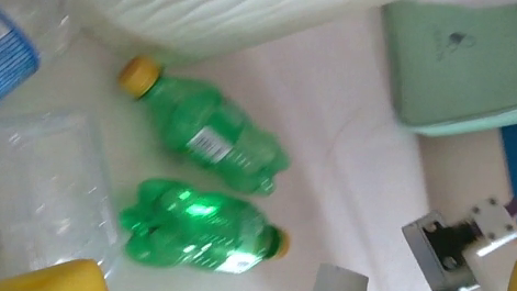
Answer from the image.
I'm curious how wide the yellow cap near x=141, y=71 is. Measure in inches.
1.2 in.
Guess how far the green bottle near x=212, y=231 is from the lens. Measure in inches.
12.5 in.
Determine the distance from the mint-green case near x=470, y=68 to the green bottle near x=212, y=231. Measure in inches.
19.3 in.
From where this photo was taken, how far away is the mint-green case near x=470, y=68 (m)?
0.650 m.
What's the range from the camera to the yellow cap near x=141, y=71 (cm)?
30.8 cm.
